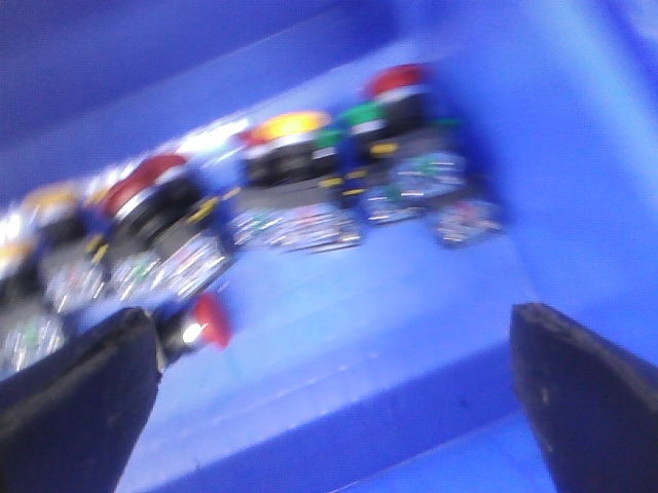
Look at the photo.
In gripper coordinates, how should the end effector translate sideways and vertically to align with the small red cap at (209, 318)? 6.8 centimetres to the left, 8.4 centimetres down.
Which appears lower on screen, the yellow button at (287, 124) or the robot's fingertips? The robot's fingertips.
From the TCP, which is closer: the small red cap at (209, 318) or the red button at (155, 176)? The small red cap.
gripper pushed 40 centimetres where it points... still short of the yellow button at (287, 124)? No.
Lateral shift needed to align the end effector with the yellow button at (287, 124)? 2.2 centimetres to the left.
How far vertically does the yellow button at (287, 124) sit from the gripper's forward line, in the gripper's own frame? 2.3 centimetres up.
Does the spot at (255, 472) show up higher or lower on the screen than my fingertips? Lower.
